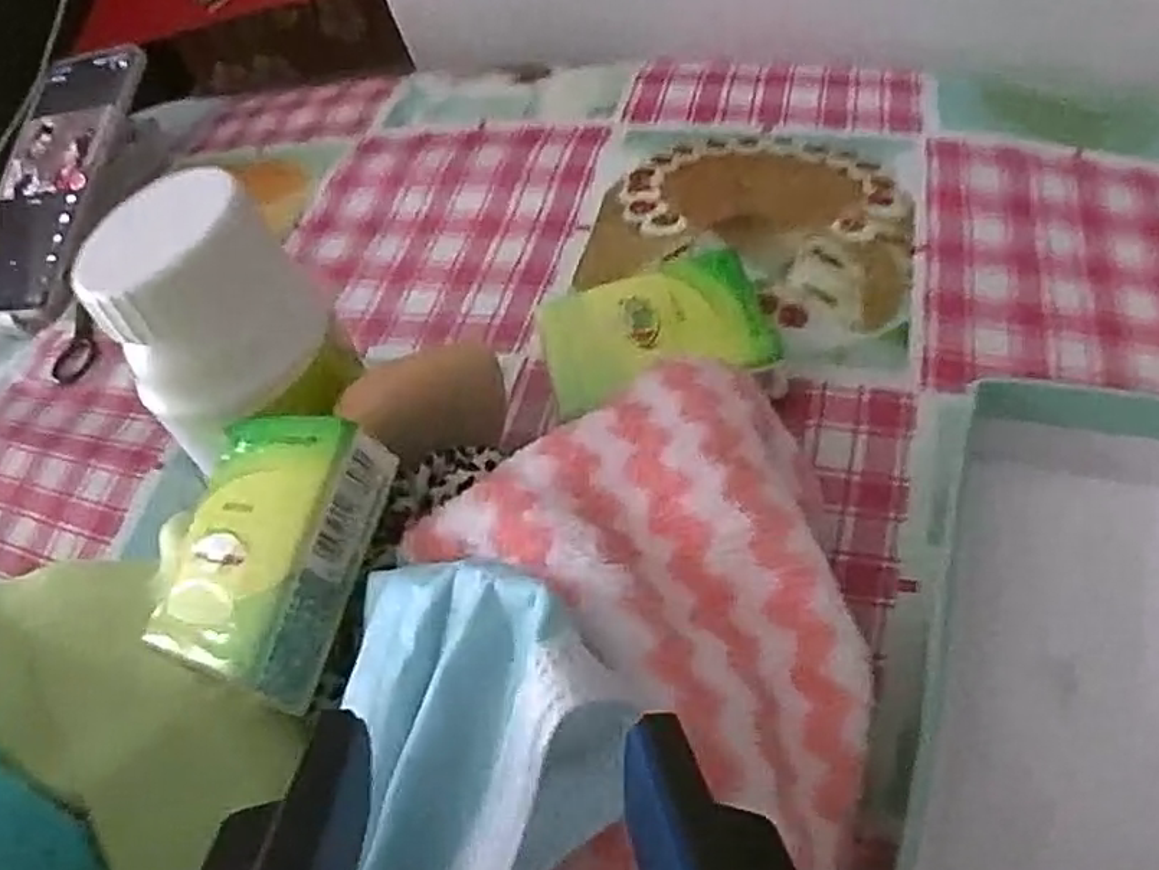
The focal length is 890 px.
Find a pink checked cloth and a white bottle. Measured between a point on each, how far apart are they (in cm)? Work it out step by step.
Pink checked cloth: pixel (674, 510), depth ≈ 17.9 cm
White bottle: pixel (210, 310), depth ≈ 20.3 cm
Offset across the image ≈ 11.6 cm
Depth offset = 20.3 − 17.9 = 2.4 cm
Distance = √(offset across the image² + depth offset²) = √(11.6² + 2.4²) = 11.8 cm
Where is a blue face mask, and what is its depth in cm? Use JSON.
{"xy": [483, 699], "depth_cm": 14.6}
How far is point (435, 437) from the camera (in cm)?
22.9
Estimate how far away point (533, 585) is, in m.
0.15
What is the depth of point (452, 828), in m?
0.14
